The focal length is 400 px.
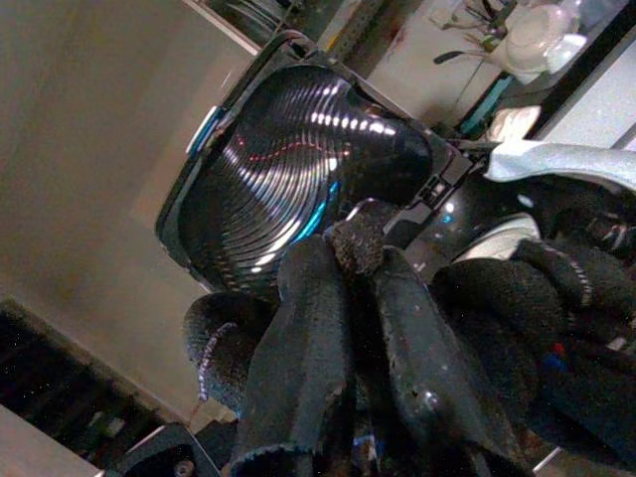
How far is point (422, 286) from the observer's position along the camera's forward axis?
0.245 feet

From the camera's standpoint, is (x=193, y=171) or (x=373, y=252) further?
(x=193, y=171)

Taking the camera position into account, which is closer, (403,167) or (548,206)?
(548,206)

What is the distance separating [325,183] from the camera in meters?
0.661

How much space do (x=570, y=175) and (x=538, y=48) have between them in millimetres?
752

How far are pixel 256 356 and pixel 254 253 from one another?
0.649 m

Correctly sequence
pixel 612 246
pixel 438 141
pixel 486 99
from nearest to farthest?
pixel 612 246 → pixel 438 141 → pixel 486 99

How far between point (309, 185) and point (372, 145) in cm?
12.1

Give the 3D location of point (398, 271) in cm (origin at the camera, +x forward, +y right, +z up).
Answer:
(7.9, 1.7, -0.7)

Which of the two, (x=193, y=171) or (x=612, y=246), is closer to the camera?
(x=612, y=246)

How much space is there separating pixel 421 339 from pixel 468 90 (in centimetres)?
132.3

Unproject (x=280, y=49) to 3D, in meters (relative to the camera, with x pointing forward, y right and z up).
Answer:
(0.644, -0.053, 0.294)

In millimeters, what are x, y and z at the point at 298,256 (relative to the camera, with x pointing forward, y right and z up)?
(86, -3, -5)

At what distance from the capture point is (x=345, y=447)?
5.7 centimetres

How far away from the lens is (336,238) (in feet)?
0.291

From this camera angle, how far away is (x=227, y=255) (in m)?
0.722

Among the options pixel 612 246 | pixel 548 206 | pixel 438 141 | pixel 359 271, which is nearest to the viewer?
pixel 359 271

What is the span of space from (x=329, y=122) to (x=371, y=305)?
23.38 inches

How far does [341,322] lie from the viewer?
0.065 meters

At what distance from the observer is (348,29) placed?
118.7 centimetres

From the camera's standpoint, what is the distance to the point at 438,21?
1.173 meters

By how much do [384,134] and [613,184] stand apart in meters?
0.333

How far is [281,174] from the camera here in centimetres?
68.0
